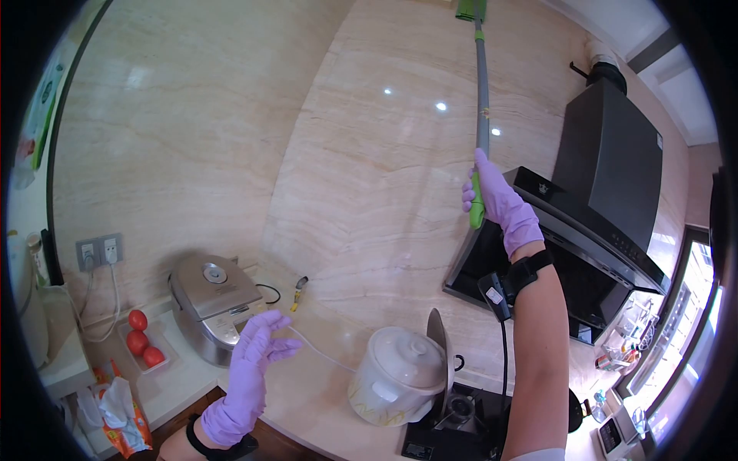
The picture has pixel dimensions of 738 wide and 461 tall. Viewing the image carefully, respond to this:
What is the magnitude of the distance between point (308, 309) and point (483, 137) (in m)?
0.956

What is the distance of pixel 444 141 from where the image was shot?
819 mm

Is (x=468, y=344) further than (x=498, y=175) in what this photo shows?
Yes

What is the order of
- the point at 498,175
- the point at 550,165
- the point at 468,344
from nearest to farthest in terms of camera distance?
the point at 498,175, the point at 550,165, the point at 468,344

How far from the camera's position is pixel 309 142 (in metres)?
0.956

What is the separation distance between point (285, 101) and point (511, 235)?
95.7 centimetres

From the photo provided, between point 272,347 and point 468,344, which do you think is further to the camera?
point 468,344

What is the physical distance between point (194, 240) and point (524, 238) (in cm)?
93.4

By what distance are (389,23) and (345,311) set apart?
4.411 feet

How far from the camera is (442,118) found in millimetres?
820

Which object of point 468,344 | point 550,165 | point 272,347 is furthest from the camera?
point 468,344

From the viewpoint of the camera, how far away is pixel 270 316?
10.07 inches

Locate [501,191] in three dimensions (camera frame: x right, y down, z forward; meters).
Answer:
(0.192, -0.050, 0.299)

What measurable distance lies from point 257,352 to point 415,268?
75.2 centimetres

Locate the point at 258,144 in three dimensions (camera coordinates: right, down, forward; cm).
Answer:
(-43.4, -32.5, 83.0)

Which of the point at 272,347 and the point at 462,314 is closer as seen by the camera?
the point at 272,347

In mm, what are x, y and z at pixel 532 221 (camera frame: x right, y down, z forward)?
(217, -7, 258)

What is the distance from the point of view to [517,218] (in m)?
0.266

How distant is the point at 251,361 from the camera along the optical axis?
0.194 meters

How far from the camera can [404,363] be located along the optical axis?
0.553 meters

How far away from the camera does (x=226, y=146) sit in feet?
2.246

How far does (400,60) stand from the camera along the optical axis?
0.808m

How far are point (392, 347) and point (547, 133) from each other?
3.109 ft
